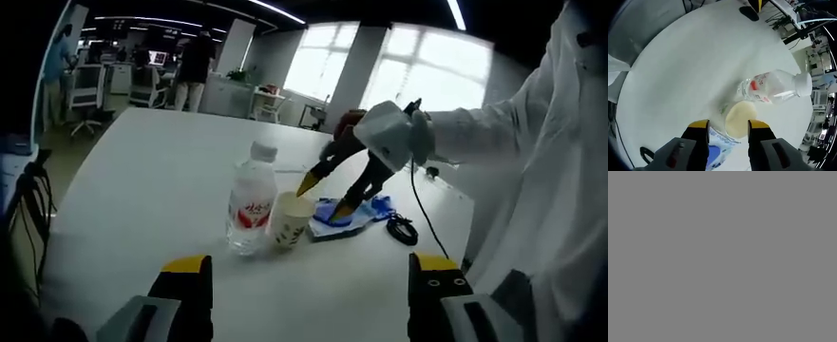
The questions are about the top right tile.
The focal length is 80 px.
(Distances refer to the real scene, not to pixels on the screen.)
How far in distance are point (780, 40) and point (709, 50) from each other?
39.4 centimetres

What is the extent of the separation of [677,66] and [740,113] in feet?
0.59

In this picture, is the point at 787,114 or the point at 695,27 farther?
the point at 787,114

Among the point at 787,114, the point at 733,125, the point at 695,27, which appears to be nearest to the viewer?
the point at 733,125

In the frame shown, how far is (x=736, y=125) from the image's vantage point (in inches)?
5.24

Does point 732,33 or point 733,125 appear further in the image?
point 732,33

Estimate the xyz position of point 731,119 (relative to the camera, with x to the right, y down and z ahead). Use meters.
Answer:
(0.015, 0.058, 0.134)

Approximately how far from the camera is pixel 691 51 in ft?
0.66

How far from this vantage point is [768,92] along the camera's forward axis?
11.6cm

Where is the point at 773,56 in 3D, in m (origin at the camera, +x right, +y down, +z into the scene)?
(0.210, -0.118, 0.286)

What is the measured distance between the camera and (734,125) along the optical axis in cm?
13.3

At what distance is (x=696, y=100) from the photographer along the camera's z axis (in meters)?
0.20

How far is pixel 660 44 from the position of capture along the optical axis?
174mm

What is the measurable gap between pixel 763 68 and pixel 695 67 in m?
0.22

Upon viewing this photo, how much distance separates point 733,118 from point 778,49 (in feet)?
1.22

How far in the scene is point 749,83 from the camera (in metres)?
0.17

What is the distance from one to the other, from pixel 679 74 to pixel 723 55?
0.13 meters

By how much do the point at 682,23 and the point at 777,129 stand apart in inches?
20.96

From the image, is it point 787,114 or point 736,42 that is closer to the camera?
point 736,42

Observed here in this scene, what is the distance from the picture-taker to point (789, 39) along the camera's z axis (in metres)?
0.36

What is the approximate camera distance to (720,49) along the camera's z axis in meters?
0.22

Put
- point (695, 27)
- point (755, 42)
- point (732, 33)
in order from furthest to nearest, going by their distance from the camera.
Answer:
point (755, 42) > point (732, 33) > point (695, 27)

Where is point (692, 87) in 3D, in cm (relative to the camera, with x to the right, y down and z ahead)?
(-7.4, 0.6, 19.4)
